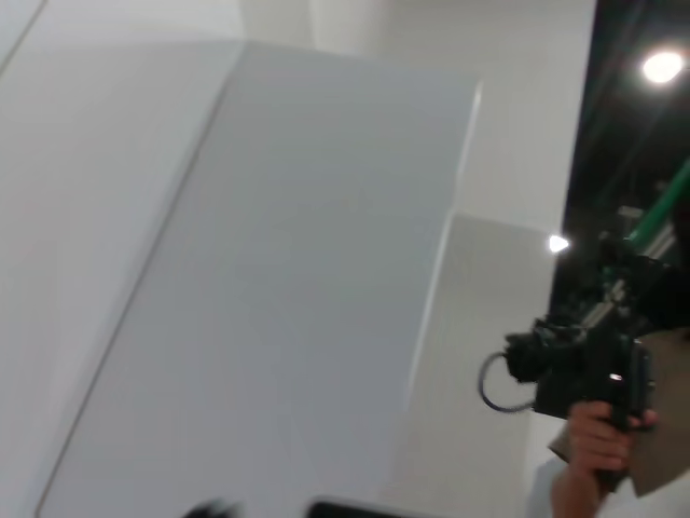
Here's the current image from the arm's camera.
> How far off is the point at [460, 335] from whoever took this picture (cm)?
182.7
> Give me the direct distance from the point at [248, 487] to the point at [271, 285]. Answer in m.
0.251
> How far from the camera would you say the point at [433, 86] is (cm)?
98.4
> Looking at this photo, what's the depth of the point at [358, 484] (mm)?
761
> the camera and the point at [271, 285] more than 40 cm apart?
yes
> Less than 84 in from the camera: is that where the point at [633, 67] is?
no
